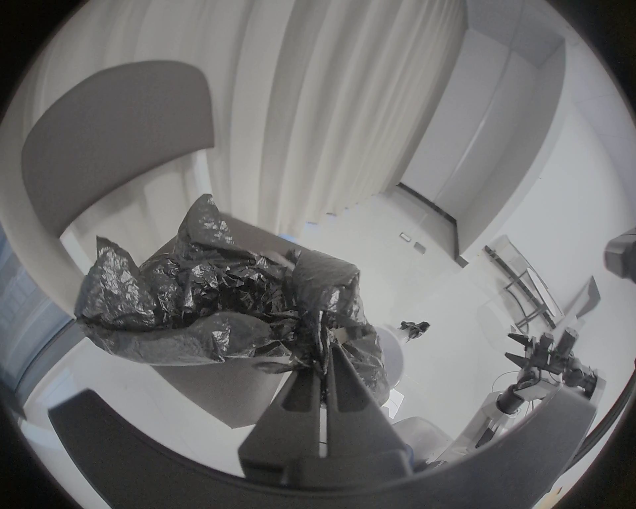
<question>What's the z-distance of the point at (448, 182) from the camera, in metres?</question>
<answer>2.051 m</answer>
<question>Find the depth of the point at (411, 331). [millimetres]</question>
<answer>699 mm</answer>
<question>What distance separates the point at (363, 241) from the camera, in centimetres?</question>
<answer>127.1 cm</answer>
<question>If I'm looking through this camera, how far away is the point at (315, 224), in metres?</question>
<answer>1.260 m</answer>
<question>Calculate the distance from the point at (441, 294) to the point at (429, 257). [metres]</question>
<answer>0.390 m</answer>
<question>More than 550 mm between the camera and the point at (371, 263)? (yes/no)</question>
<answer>Yes</answer>
